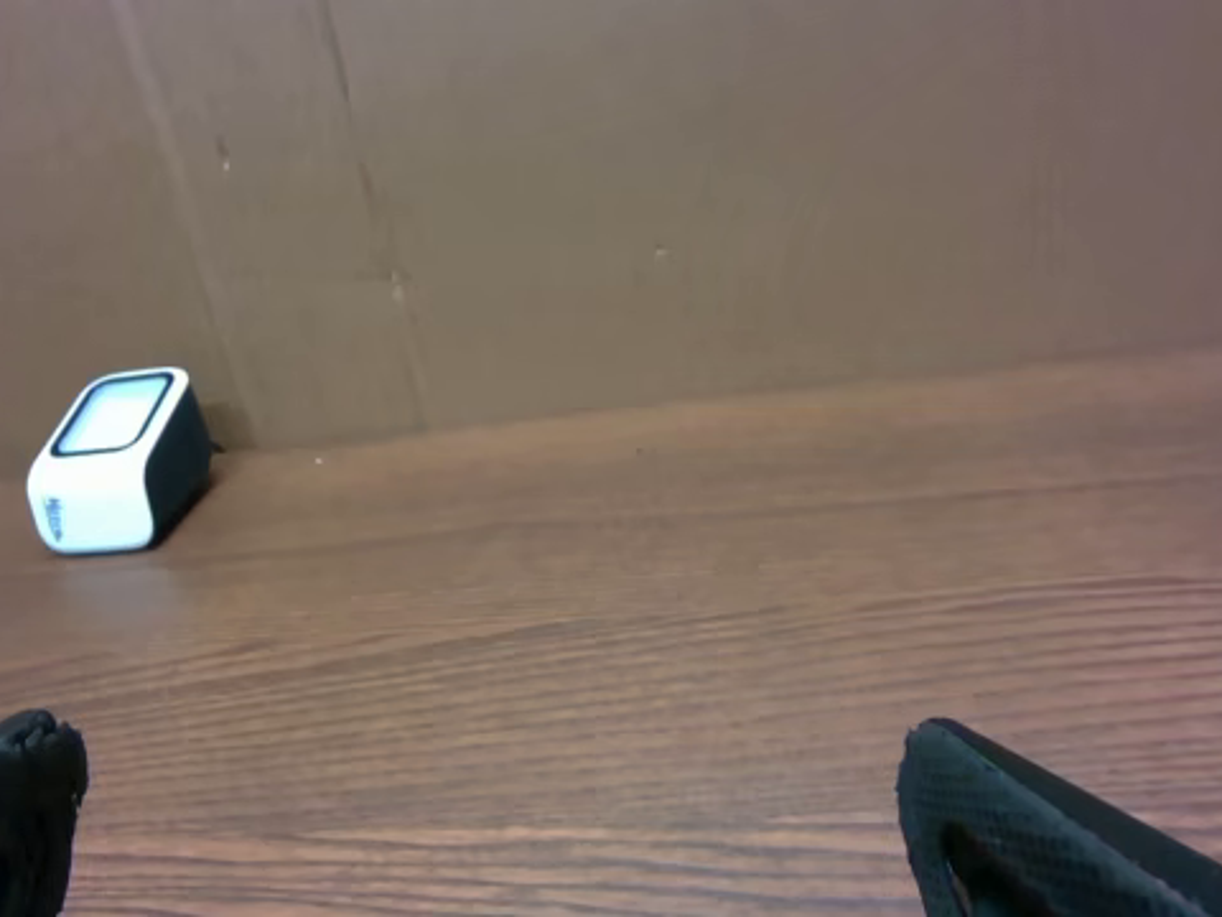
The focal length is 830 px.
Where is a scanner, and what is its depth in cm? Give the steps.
Position in the image: (115, 459)
Endpoints: (25, 487), (213, 440)
Size in pixels = √((213 - 25)² + (487 - 440)²) = 194 px
Actual size ≈ 13.0 cm
Distance from the camera = focal length × actual size / size in pixels = 830 × 13.0 / 194 = 55.6 cm
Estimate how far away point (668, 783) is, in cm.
31.1
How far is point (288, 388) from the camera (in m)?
0.663
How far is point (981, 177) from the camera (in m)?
0.531
